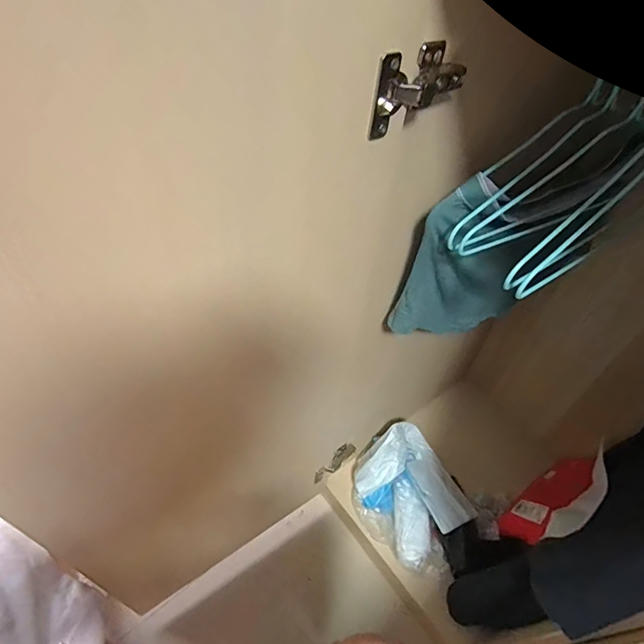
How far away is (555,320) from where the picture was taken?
2.991 feet

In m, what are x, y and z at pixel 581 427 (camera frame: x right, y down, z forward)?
(0.567, 0.230, 0.933)

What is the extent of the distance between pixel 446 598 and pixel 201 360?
0.670 metres

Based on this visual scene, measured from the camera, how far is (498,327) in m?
1.011

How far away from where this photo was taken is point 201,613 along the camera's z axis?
2.764ft

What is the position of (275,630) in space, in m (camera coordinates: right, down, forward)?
(-0.092, 0.608, 0.842)

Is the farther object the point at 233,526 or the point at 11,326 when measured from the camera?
the point at 233,526

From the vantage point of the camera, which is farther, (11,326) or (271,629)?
(271,629)

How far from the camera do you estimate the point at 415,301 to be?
56.4 centimetres

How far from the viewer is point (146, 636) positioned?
80.1 centimetres

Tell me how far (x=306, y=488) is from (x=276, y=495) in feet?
0.266

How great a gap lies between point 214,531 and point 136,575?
132 millimetres

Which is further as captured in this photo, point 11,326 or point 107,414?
point 107,414

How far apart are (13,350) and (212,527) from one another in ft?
1.710

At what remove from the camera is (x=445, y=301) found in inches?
23.68

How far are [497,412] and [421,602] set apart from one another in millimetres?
472

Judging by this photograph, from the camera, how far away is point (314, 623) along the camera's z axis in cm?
84.8

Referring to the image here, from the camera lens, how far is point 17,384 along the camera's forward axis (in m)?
0.346

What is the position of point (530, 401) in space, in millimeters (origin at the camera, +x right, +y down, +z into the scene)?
(495, 188, 1013)

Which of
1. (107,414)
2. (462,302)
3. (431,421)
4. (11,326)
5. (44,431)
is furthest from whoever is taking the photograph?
(431,421)

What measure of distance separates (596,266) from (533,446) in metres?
0.462

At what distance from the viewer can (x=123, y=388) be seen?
43.7cm

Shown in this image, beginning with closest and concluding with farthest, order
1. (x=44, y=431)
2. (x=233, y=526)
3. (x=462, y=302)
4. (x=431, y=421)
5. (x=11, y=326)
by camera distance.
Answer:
(x=11, y=326) < (x=44, y=431) < (x=462, y=302) < (x=233, y=526) < (x=431, y=421)
